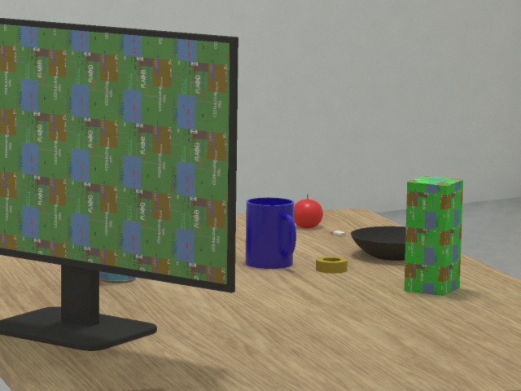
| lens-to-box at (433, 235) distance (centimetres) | 339 |
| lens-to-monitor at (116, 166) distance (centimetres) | 302 |
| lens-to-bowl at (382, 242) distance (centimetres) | 363 |
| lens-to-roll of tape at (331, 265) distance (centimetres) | 355 |
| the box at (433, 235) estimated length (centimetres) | 19 |
